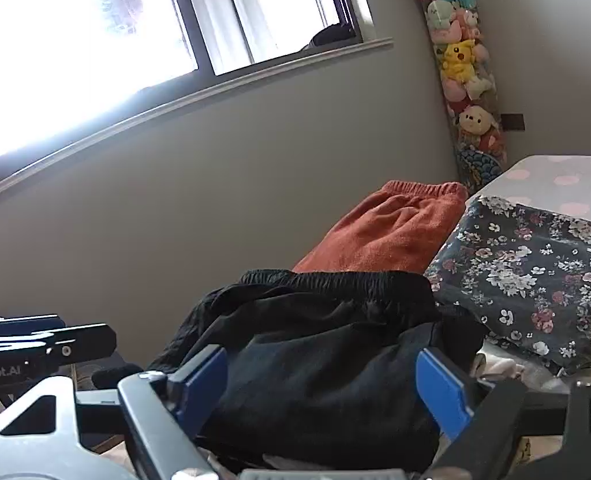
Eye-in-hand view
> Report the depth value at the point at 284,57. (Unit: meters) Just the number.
1.55
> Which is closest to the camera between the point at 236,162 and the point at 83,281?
point at 83,281
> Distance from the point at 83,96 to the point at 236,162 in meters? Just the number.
0.59
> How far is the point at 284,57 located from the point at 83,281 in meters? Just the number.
1.07
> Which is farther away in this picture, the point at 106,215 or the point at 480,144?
point at 480,144
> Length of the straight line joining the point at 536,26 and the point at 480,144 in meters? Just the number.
0.66
